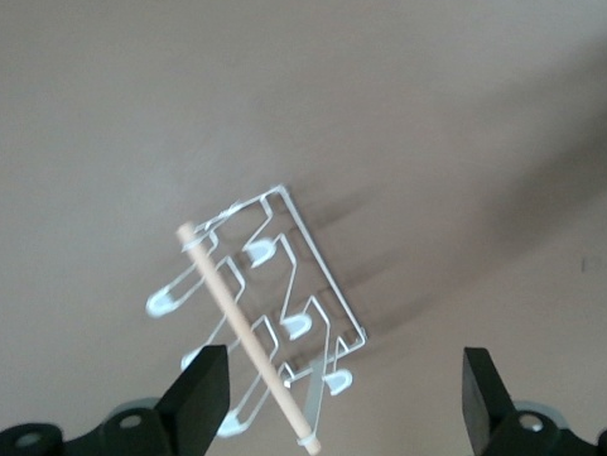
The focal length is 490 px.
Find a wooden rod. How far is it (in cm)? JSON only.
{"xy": [217, 288], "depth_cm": 43.8}
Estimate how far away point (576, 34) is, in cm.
58.8
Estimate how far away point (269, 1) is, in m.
0.569
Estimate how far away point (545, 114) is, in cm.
60.1
